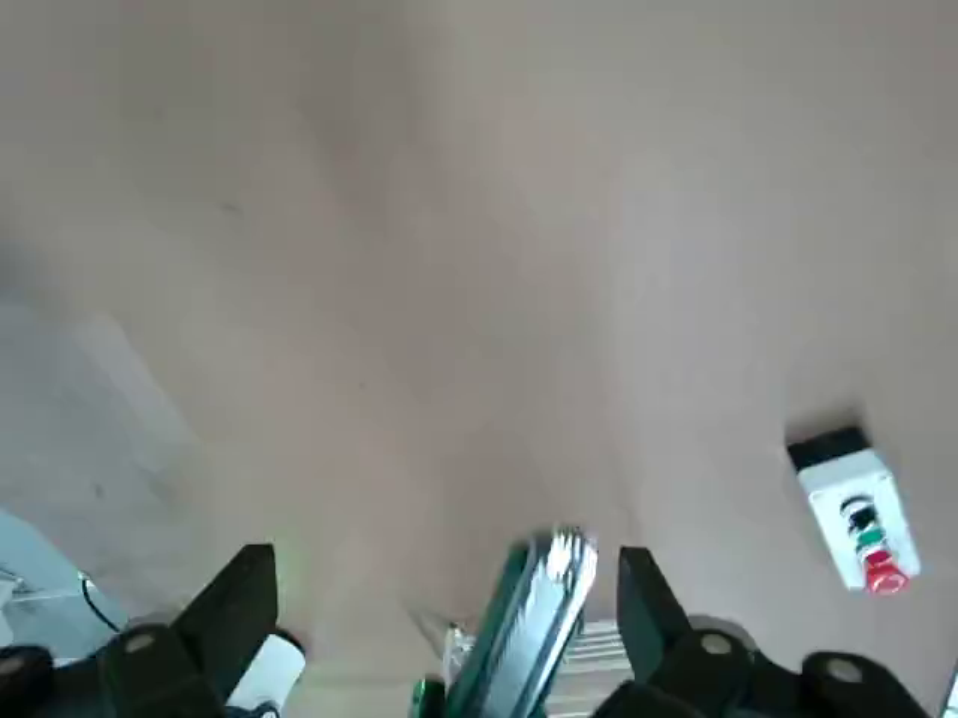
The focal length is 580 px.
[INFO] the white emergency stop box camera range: 53.4 cm.
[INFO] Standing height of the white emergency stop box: 6.8 cm.
